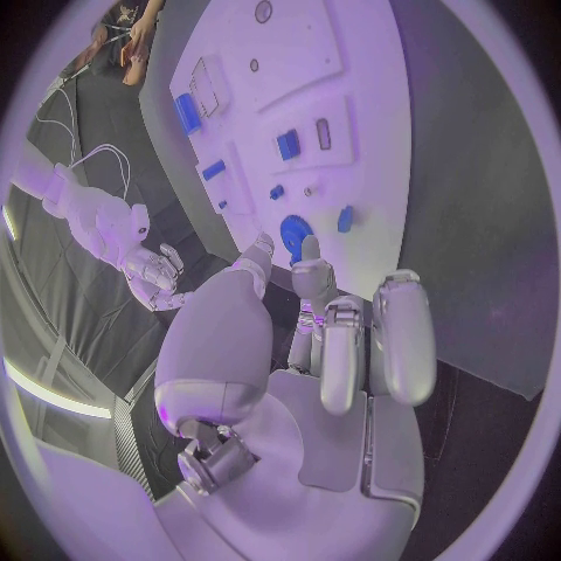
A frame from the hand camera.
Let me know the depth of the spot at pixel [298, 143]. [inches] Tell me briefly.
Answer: The spot at pixel [298, 143] is at a depth of 5.7 in.
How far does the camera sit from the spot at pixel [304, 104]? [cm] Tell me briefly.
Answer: The spot at pixel [304, 104] lies at roughly 11.6 cm from the camera.
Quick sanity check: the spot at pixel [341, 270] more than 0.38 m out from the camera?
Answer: no
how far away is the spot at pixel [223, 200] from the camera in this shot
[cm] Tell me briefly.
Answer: From the viewpoint of this photo, the spot at pixel [223, 200] is 30.2 cm away.
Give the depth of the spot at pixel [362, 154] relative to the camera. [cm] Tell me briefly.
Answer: From where the picture was taken, the spot at pixel [362, 154] is about 11.8 cm away.
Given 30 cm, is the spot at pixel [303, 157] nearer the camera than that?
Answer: yes
